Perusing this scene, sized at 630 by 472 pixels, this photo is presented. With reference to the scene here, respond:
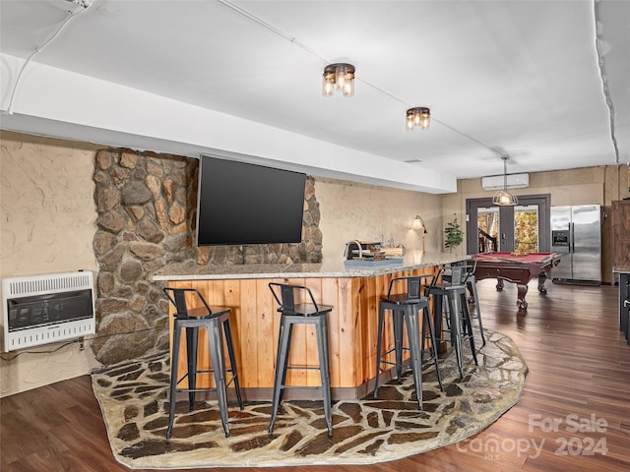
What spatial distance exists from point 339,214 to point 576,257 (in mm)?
5219

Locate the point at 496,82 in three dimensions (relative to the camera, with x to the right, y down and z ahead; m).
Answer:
(1.51, -1.28, 3.43)

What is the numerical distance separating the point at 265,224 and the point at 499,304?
13.2 feet

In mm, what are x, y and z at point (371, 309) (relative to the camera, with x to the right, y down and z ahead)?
(455, 590, 3322)

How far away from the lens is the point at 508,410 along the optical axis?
2842mm

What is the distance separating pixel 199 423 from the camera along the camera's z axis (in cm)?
277

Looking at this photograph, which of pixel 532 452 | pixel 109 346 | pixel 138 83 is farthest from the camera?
pixel 109 346

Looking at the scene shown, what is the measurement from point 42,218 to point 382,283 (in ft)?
9.69

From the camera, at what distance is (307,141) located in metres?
5.23

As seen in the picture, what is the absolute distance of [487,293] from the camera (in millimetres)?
7641

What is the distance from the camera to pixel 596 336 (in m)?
4.57

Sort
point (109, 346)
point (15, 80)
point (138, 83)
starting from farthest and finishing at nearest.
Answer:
1. point (109, 346)
2. point (138, 83)
3. point (15, 80)

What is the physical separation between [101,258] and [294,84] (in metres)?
2.42

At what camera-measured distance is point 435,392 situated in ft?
10.3

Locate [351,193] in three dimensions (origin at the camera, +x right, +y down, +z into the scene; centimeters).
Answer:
(64, -75, 721)

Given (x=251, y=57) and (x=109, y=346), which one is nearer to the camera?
(x=251, y=57)

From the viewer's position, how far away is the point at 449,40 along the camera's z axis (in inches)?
105

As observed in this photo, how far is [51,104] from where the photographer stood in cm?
300

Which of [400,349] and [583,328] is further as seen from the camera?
[583,328]

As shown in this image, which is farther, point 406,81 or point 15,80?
point 406,81

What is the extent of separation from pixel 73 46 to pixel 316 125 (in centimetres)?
256

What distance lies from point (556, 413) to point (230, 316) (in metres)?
2.37

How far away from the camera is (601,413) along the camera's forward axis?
9.07 ft
